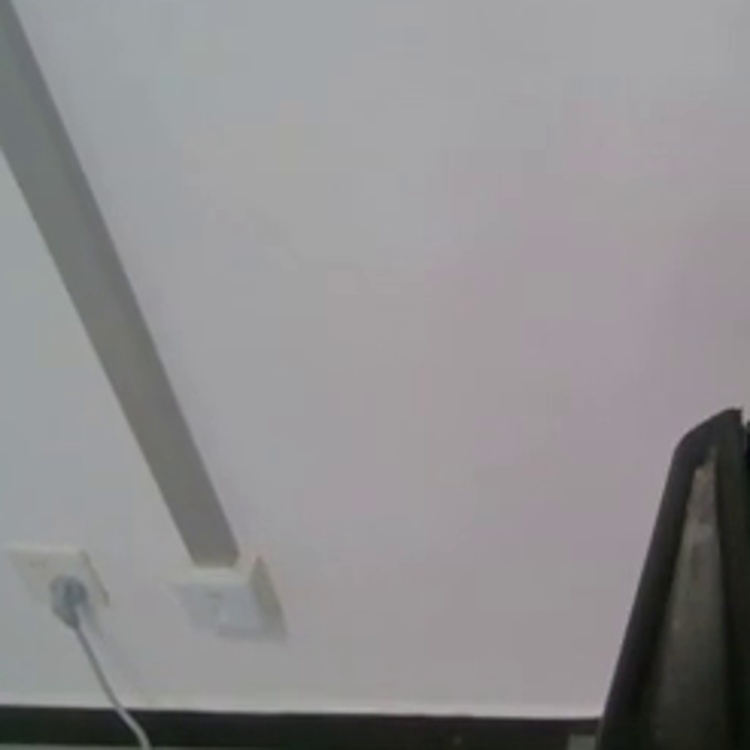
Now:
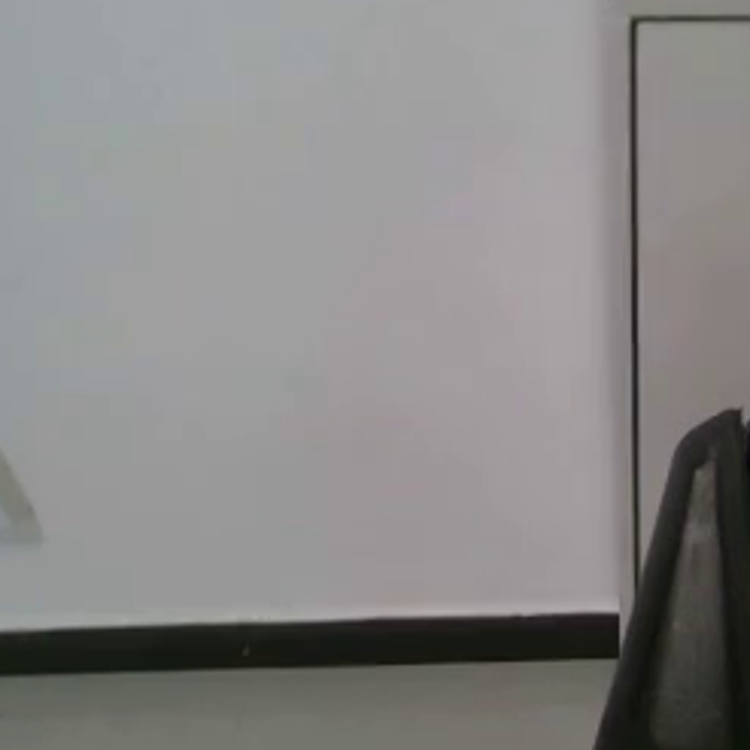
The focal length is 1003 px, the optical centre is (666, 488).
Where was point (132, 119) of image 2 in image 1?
[446, 279]
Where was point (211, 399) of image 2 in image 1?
[472, 522]
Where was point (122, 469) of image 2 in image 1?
[376, 579]
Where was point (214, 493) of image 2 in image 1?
[458, 602]
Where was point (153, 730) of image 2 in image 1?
out of view
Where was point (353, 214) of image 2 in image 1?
[644, 365]
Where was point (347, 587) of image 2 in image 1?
[569, 688]
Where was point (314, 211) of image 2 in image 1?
[606, 362]
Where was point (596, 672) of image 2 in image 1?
out of view
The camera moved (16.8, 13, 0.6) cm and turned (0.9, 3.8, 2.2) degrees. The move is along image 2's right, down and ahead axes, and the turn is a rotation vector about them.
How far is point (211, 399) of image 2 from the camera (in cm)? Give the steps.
Match in image 1: (472, 522)
Lens distortion: small
With the camera's turn undone = (472, 522) rotated by (-0.9, -3.8, -2.2) degrees = (404, 547)
Parallax in x = 404 - 211 = 193 px
Pixels from centre = 404 - 666 = -262 px
Depth = (focal length × move right - pixels from centre × move ahead) / parallax = (1003 × 16.8 - (-262) × 0.6) / 193 = (16850.4 - (-157.2)) / 193 = 17007.6 / 193 = 88.1 cm
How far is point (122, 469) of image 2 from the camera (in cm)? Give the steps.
Match in image 1: (376, 579)
Lens distortion: small
With the camera's turn undone = (376, 579) rotated by (-0.9, -3.8, -2.2) degrees = (306, 610)
Parallax in x = 306 - 122 = 184 px
Pixels from centre = 306 - 666 = -360 px
Depth = (focal length × move right - pixels from centre × move ahead) / parallax = (1003 × 16.8 - (-360) × 0.6) / 184 = (16850.4 - (-216)) / 184 = 17066.4 / 184 = 92.8 cm
